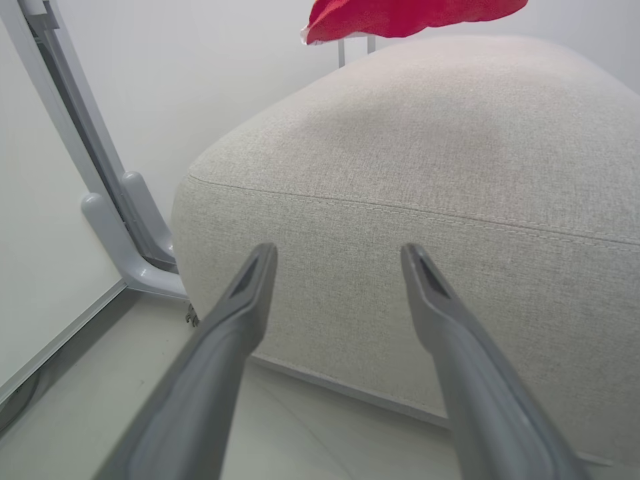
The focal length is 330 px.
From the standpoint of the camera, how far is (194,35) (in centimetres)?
66.1

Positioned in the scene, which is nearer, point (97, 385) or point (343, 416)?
point (343, 416)

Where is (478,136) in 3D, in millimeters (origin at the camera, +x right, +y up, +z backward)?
(139, 91, -272)

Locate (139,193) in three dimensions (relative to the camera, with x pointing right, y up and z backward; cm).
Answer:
(-32.4, 8.4, -61.1)

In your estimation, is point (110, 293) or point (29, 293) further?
point (110, 293)

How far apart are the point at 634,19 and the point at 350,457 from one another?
1.440 metres

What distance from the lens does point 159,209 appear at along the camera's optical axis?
2.206 feet

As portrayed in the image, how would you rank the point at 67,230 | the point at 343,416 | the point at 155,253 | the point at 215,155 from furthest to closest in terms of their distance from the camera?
the point at 155,253 → the point at 67,230 → the point at 343,416 → the point at 215,155

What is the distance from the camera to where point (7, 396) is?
1.539 feet

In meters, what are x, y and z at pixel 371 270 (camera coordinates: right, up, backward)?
(0.042, -0.024, -0.257)

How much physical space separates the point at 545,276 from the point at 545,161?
0.094m

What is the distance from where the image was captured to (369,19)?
12.25 inches

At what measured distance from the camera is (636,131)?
25.3 centimetres

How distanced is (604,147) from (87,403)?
721mm

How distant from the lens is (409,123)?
12.15 inches

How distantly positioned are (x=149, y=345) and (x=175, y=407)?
61.2 cm

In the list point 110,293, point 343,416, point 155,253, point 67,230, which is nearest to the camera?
point 343,416

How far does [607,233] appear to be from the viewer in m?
0.194

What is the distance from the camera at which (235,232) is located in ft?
1.006

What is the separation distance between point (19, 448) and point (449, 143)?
682mm

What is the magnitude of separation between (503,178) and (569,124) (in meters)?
0.111

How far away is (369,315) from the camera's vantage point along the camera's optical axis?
0.912 feet

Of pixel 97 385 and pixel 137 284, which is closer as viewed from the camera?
pixel 97 385
